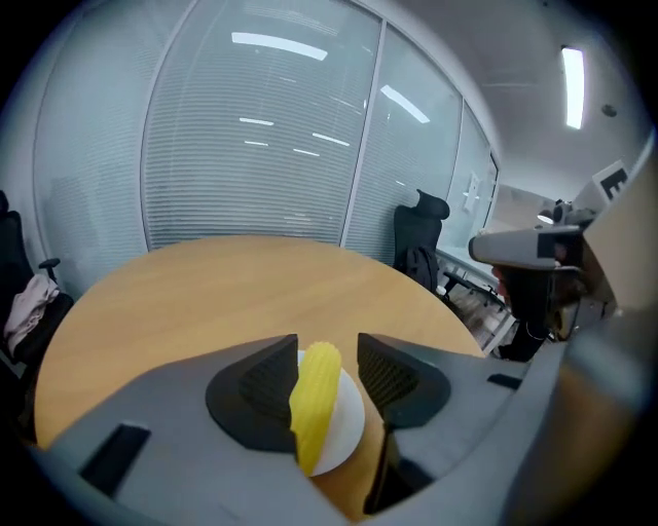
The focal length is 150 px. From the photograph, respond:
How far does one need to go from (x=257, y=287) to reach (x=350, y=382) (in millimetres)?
276

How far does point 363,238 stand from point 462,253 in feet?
4.122

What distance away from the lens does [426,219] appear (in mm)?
1032

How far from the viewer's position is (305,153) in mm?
645

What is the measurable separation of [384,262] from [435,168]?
901mm

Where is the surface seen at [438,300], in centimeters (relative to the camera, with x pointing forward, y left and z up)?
(42.6, -34.7, -12.6)

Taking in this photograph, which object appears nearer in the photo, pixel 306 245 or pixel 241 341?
pixel 241 341

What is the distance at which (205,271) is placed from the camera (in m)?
0.343

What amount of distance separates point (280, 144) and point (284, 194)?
234 millimetres

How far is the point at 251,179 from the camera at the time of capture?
0.601 m

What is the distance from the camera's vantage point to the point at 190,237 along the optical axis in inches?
22.81

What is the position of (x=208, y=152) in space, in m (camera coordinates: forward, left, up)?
(0.470, 0.503, 0.453)

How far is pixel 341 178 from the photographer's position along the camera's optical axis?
0.768 metres

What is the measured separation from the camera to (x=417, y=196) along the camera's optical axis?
1.059 meters

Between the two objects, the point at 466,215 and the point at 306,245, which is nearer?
the point at 306,245

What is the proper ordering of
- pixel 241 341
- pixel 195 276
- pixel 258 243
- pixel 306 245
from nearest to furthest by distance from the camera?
1. pixel 241 341
2. pixel 195 276
3. pixel 258 243
4. pixel 306 245

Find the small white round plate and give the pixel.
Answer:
[350, 413]

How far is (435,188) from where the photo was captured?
111.0 cm
